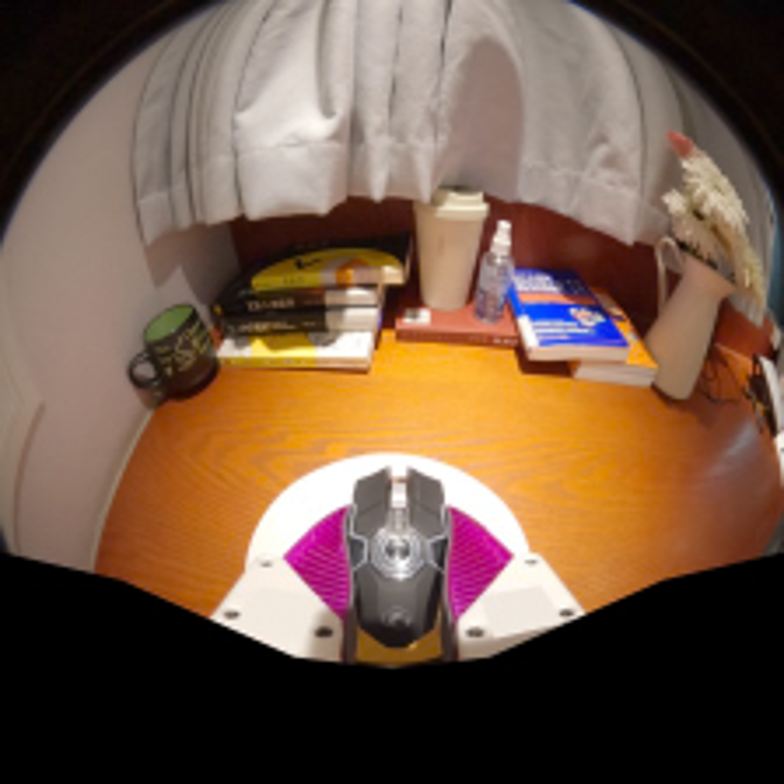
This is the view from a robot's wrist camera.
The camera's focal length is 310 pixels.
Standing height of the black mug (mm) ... 98
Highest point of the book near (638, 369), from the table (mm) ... 38
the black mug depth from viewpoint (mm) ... 296
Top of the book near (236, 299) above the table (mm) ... 73
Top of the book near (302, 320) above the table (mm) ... 52
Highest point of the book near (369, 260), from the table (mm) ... 98
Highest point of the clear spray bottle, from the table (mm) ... 156
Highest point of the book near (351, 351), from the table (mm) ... 29
